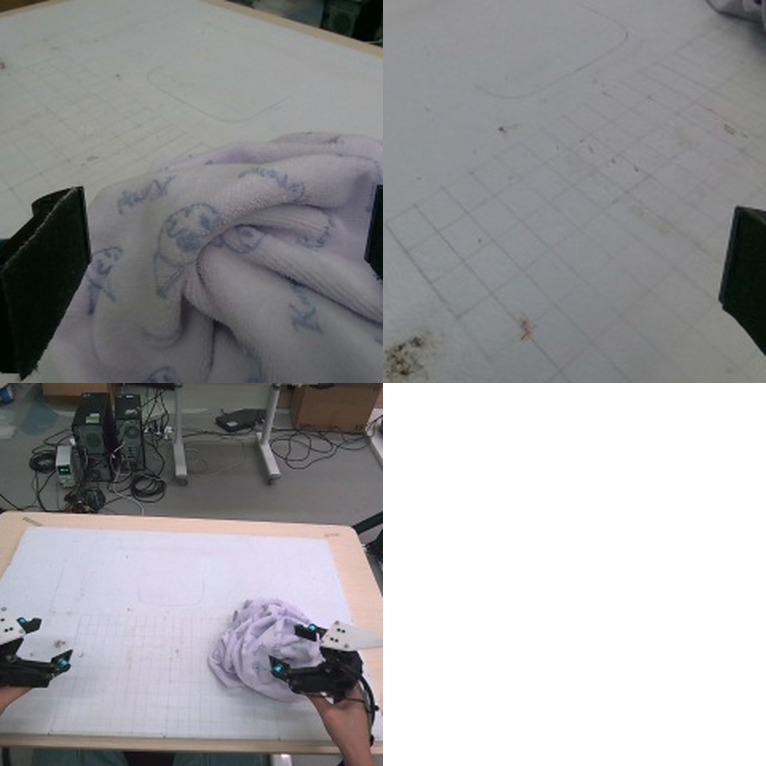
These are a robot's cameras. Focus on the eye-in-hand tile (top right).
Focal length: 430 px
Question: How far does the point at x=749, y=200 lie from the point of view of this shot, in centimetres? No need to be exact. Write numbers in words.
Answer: Twenty-six centimetres

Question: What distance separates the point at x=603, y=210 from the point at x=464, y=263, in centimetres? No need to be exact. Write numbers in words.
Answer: Eight centimetres

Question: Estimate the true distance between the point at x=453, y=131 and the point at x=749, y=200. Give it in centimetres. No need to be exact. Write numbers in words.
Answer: Eighteen centimetres

